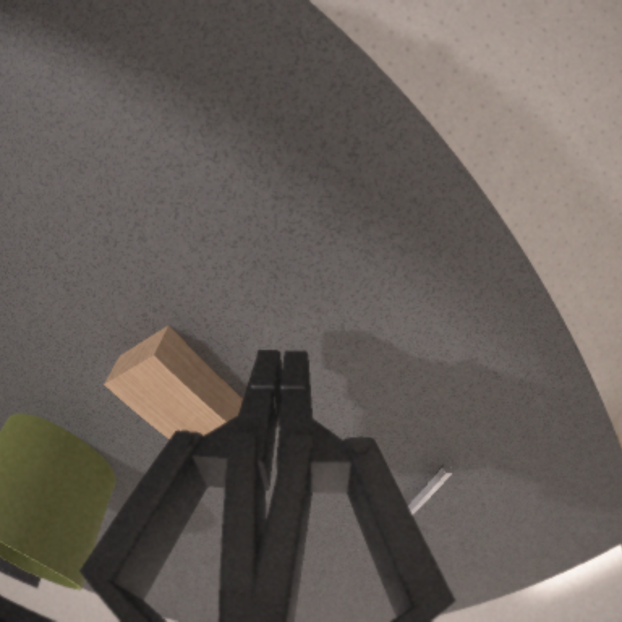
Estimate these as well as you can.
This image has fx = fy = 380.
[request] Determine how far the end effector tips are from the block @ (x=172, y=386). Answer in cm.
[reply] Distance is 4.8 cm.
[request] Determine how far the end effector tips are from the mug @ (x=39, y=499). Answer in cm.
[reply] Distance is 16.8 cm.
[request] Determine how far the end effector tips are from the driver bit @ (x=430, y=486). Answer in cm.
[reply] Distance is 14.1 cm.
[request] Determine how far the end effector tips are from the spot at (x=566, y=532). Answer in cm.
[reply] Distance is 39.9 cm.
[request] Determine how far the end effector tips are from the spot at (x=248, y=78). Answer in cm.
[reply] Distance is 9.0 cm.
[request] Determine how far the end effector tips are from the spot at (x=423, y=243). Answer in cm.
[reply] Distance is 6.2 cm.
